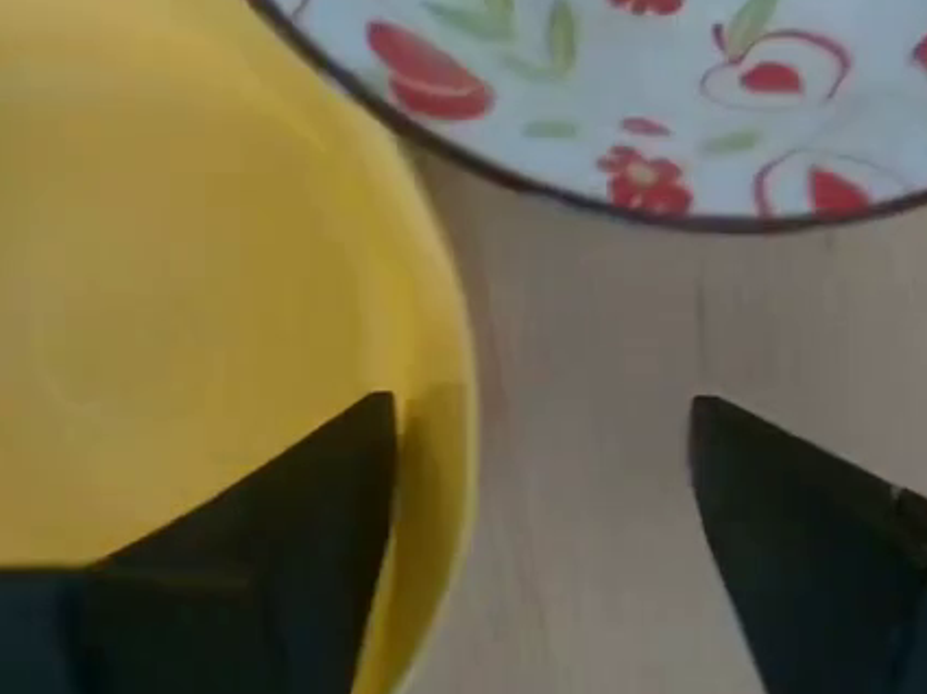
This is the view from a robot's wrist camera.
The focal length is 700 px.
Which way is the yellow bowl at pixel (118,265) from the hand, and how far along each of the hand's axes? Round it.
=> Left 8cm, then up 2cm, then forward 3cm
